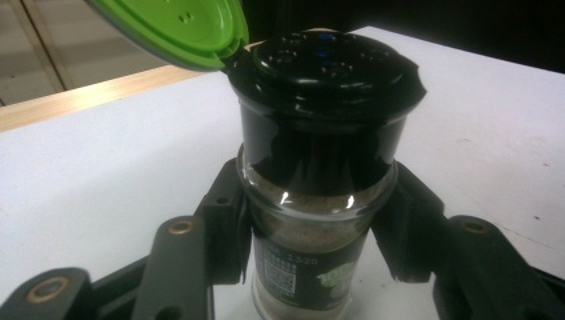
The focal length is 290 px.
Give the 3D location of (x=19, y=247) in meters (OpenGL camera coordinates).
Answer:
(-0.130, -0.043, -0.142)

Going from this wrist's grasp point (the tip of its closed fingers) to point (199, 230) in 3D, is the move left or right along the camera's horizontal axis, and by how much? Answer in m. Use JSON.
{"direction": "left", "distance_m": 0.028}

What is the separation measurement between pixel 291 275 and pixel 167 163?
148 mm

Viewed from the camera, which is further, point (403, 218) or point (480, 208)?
point (480, 208)

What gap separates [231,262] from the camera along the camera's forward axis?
7.2 cm

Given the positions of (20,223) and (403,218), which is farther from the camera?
(20,223)

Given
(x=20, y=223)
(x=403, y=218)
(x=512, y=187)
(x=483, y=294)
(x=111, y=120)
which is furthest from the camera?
(x=111, y=120)

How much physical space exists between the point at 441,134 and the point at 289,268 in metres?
0.210

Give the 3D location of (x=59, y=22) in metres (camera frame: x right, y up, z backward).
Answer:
(-0.818, 0.506, -1.050)

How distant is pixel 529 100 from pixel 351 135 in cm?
33.4

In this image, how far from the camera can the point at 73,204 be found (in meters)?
0.164

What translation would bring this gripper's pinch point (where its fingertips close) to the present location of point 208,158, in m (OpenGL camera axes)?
(-0.061, 0.009, -0.087)

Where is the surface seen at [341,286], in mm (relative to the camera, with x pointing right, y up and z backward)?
(17, -36, -83)

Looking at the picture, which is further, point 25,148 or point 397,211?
point 25,148

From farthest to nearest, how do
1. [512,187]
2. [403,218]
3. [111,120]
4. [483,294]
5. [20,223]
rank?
1. [111,120]
2. [512,187]
3. [20,223]
4. [403,218]
5. [483,294]

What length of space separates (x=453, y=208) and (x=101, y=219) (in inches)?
7.89

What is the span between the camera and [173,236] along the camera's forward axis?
0.203 feet

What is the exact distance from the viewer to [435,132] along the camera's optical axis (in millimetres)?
233

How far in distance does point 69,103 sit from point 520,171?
402 millimetres

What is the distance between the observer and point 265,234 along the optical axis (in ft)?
0.230

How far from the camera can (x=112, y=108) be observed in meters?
0.249

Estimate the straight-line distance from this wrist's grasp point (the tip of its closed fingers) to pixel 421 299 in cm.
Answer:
7.6

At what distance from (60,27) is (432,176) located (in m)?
1.362

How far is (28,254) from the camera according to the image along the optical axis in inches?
5.49

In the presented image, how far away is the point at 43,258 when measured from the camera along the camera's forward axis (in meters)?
0.138

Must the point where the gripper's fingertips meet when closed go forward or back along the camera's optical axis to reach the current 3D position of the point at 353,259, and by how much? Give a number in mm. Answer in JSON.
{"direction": "back", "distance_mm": 37}

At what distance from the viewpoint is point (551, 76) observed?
33.2 cm
